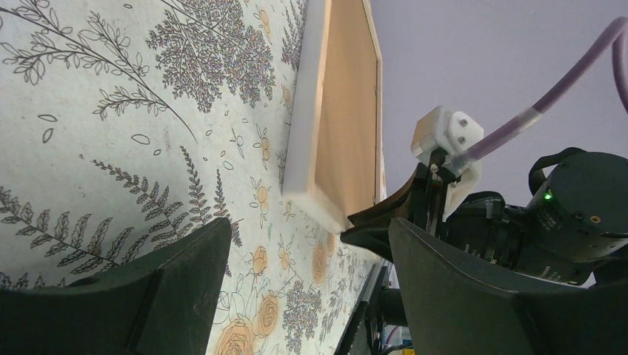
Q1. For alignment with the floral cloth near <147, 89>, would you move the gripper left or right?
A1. Left.

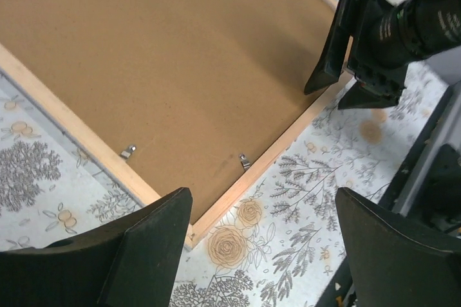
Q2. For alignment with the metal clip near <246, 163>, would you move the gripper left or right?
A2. Left.

